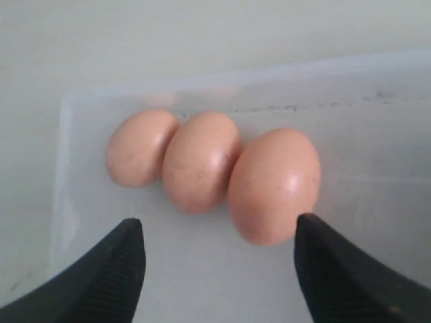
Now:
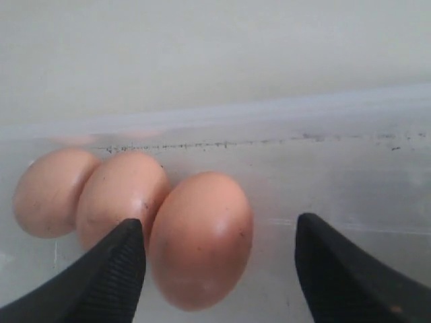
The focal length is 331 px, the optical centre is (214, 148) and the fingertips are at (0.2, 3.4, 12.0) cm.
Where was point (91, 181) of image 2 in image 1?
[178, 136]
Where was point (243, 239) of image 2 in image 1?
[315, 183]
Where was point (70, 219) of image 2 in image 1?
[155, 171]
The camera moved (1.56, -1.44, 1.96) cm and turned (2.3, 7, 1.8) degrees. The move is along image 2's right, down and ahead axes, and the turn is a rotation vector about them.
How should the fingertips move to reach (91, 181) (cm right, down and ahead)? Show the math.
In image 1: (178, 136)
Lens distortion: small
With the camera's turn undone = (178, 136) rotated by (-2.3, -7, -1.8) degrees = (136, 151)
Parallax in x = 136 - 91 = 45 px
Pixels from centre = 136 - 214 = -78 px
Depth = (focal length · move right - pixels from centre · move ahead) / parallax = (331 · 1.56 - (-78) · 1.96) / 45 = (516.36 - (-152.88)) / 45 = 669.24 / 45 = 14.9 cm
Right of the camera = (x - centre x) · depth / focal length = (91 - 214) · 14.9 / 331 = -5.5 cm
Down from the camera = (y - centre y) · depth / focal length = (181 - 148) · 14.9 / 331 = 1.5 cm
Offset = (right, down, depth) - fingertips = (-5.5, 1.5, 14.9) - (0.2, 3.4, 12.0) = (-5.7, -1.9, 2.9) cm
If I closed now, would that point be between the fingertips? no
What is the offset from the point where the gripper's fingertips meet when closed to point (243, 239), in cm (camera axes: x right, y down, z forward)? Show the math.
In image 1: (315, 183)
Lens distortion: small
With the camera's turn undone = (315, 183) rotated by (-2.3, -7, -1.8) degrees = (274, 193)
Parallax in y = 193 - 239 = -46 px
Pixels from centre = 193 - 148 = 45 px
Depth = (focal length · move down - pixels from centre · move ahead) / parallax = (331 · (-1.44) - 45 · 1.96) / (-46) = (-476.64 - 88.2) / (-46) = -564.84 / (-46) = 12.3 cm
Right of the camera = (x - centre x) · depth / focal length = (243 - 214) · 12.3 / 331 = 1.1 cm
Down from the camera = (y - centre y) · depth / focal length = (239 - 148) · 12.3 / 331 = 3.4 cm
Offset = (right, down, depth) - fingertips = (1.1, 3.4, 12.3) - (0.2, 3.4, 12.0) = (0.9, 0.0, 0.3) cm
If I closed now, would that point be between the fingertips? yes
